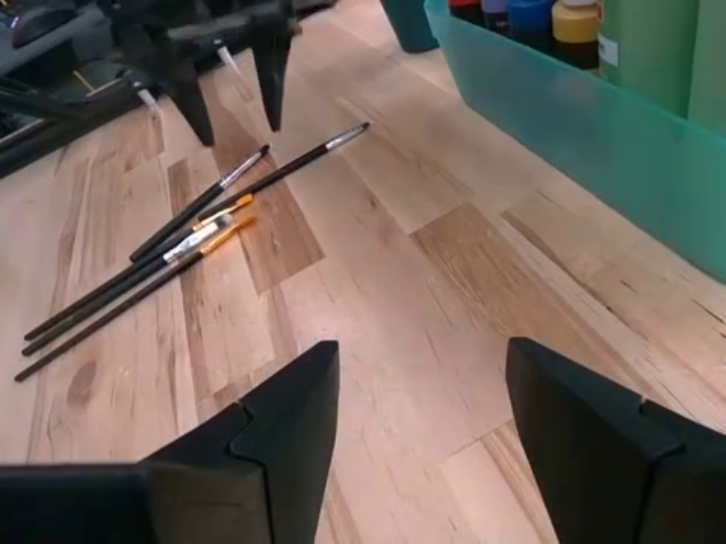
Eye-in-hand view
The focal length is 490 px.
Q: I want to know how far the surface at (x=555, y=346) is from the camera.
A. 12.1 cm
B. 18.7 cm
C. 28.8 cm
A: B
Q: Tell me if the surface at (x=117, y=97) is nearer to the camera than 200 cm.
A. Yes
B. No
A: A
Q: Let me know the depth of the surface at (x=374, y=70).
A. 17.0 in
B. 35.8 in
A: A
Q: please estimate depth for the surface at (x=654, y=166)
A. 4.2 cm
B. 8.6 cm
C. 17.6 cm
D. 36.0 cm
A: C
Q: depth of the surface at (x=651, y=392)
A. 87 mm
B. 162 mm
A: B
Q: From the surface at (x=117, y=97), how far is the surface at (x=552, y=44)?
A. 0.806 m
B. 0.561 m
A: B
